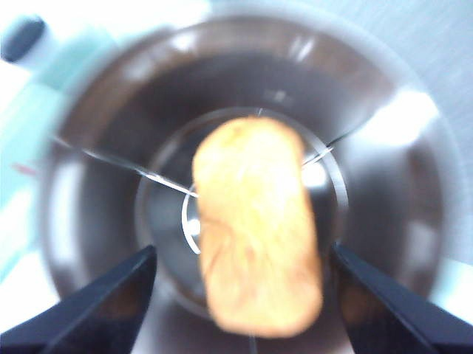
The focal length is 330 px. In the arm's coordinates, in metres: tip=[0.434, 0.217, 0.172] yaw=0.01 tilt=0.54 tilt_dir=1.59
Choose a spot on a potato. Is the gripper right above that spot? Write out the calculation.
Potato: pixel (255, 221)
Where the gripper would land: (244, 255)
Gap right in the image ≈ 0.004 m
Gap up in the image ≈ 0.013 m
Image right, in the arm's axes = (cos(yaw), sin(yaw)) = (cos(0.01), sin(0.01)) = (1.000, 0.010)
Image up, in the arm's axes = (-sin(yaw), cos(yaw)) = (-0.010, 1.000)
Move = gap right · image right + gap up · image up = 0.004 · (1.000, 0.010) + 0.013 · (-0.010, 1.000) = (0.004, 0.013) m
New position = tip + move = (0.434, 0.217) + (0.004, 0.013) = (0.438, 0.230) m
Length of the move = √(0.004² + 0.013²) = 0.014 m
Lined up (within 0.02 m)? 0.014 < 0.02, so yes
